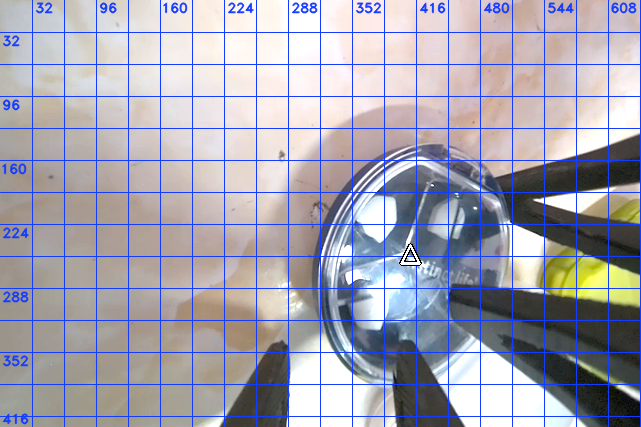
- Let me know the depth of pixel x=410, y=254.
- 10.7 cm or so.
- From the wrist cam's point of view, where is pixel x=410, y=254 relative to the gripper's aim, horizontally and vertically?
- That's 2.5 cm right and 2.1 cm up.
